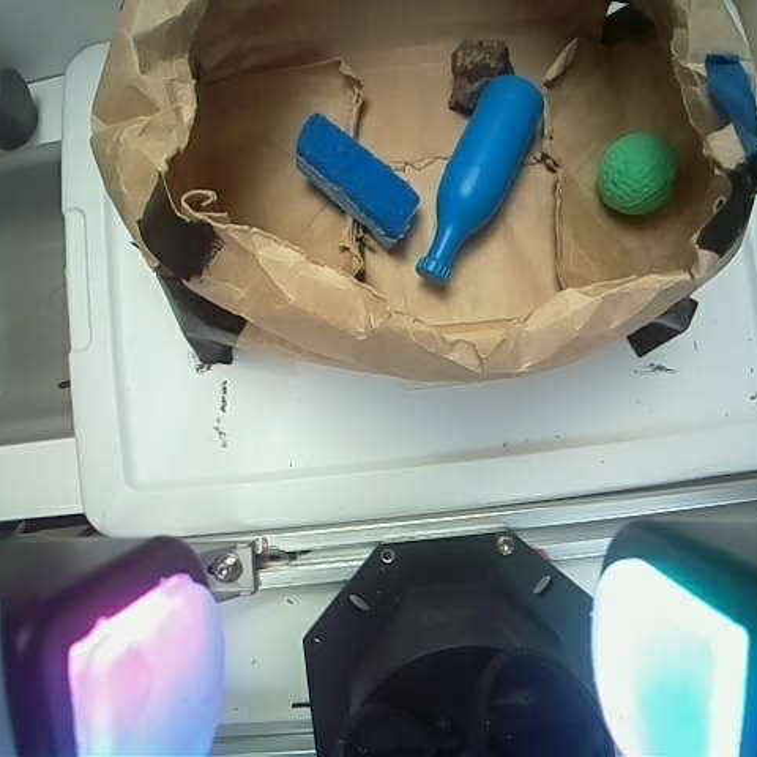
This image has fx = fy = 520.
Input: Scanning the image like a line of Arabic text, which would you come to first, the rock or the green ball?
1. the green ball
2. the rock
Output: 1.
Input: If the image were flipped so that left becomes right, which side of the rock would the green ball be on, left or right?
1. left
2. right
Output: 1.
